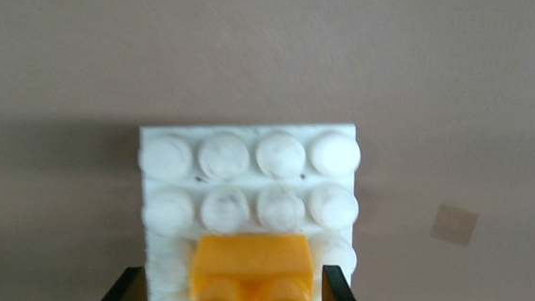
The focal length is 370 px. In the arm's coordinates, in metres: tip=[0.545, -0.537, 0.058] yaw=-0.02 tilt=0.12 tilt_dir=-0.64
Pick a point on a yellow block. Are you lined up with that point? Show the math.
Yellow block: pixel (250, 282)
Going straight down, the gripper lands at: (233, 250)
Gap right in the picture ≈ 0.008 m
Gap up in the picture ≈ -0.009 m
Picture right, in the arm's axes = (cos(yaw), sin(yaw)) = (cos(-0.02), sin(-0.02)) = (1.000, -0.020)
Picture up, in the arm's axes = (-sin(yaw), cos(yaw)) = (0.020, 1.000)
Move = gap right × picture right + gap up × picture up = 0.008 × (1.000, -0.020) + (-0.009) × (0.020, 1.000) = (0.008, -0.009) m
New position = tip + move = (0.545, -0.537) + (0.008, -0.009) = (0.553, -0.546) m
Distance to move = √(0.008² + (-0.009)²) = 0.012 m
Lined up (within 0.02 m)? 0.012 < 0.02, so yes
